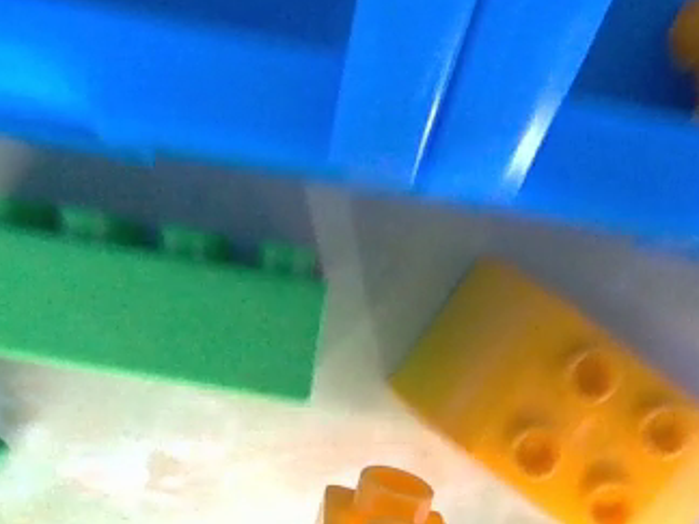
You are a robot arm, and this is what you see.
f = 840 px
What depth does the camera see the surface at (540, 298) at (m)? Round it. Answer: 0.15m, roughly.
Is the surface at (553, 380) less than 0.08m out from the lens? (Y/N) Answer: N
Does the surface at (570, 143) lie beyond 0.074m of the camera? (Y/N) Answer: Y
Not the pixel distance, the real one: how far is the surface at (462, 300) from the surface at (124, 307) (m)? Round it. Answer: ~0.06m
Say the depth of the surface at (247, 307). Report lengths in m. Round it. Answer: Somewhere near 0.13m.
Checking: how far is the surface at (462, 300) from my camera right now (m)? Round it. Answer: I'd estimate 0.16m.
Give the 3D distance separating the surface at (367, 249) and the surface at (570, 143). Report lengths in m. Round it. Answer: Approximately 0.06m.
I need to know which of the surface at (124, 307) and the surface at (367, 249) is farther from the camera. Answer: The surface at (367, 249), by depth.
